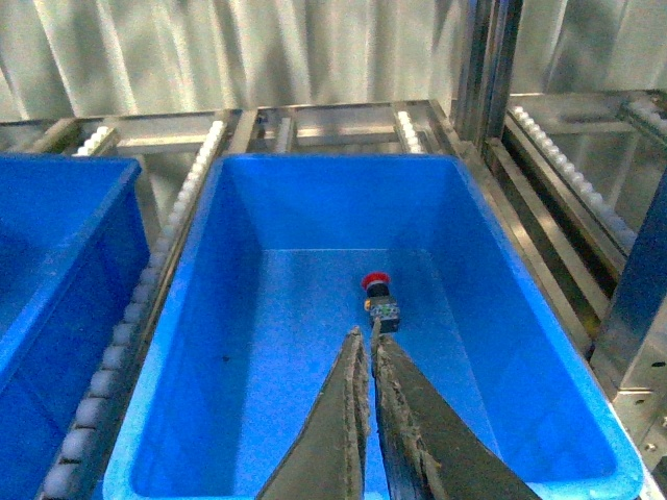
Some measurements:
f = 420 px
Operator: What is the depth value of the red button @ x=376, y=294?
1: 0.575 metres
2: 0.919 metres
Robot: 1
Operator: What depth would a depth sensor at the camera report for the point at x=97, y=363?
1: 0.277 metres
2: 0.513 metres
Robot: 2
Operator: In three-dimensional space, how far apart are the point at x=258, y=317 and the red button @ x=376, y=294?
1: 0.076 metres
2: 0.167 metres
Robot: 2
Operator: How long would a straight line from the point at x=97, y=363 to the point at x=26, y=53 be?
1: 0.911 metres
2: 1.985 metres
Robot: 1
Operator: Tell me the distance from the camera to the point at x=122, y=311.
1: 0.998 metres
2: 0.586 metres
Robot: 2
Operator: From where this photo was taken, how far away is the point at x=527, y=230?
1: 1.400 metres
2: 0.741 metres
Robot: 2
Operator: how far away is the point at x=497, y=292 from the camera in this shot
1: 0.896 metres
2: 0.105 metres
3: 0.214 metres
4: 0.438 metres
Robot: 4
